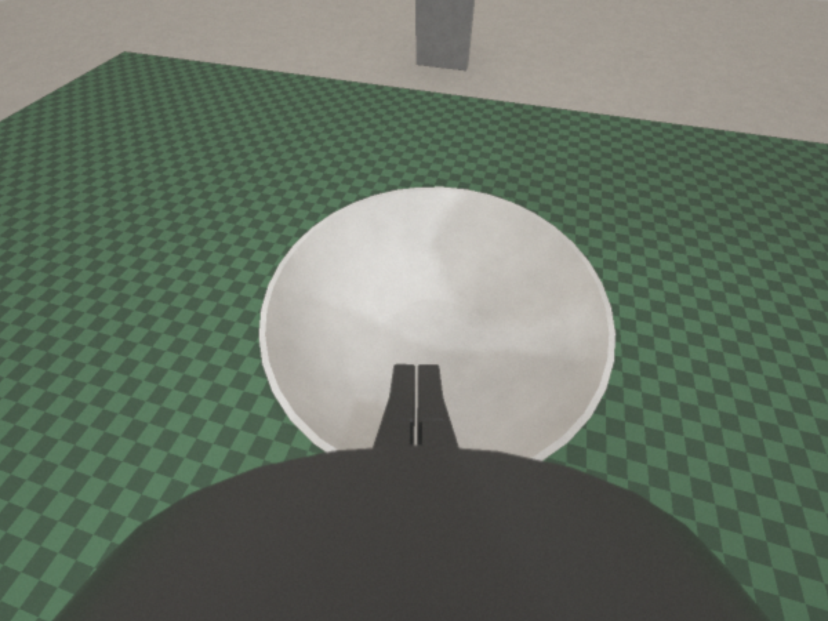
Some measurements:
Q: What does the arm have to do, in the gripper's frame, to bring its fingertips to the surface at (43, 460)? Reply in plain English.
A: About 22.2 centimeters to the left, 8.6 centimeters down and 5.5 centimeters forward.
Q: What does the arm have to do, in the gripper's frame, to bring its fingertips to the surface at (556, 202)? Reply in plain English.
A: About 13.4 centimeters to the right, 5.5 centimeters up and 23.5 centimeters forward.
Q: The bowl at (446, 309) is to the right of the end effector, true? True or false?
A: true
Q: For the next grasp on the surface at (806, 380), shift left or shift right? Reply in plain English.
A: Right, that's it.
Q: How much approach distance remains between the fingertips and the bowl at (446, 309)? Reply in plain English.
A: It's 13.3 centimeters.
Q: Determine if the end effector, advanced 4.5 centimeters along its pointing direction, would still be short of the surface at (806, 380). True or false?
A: true
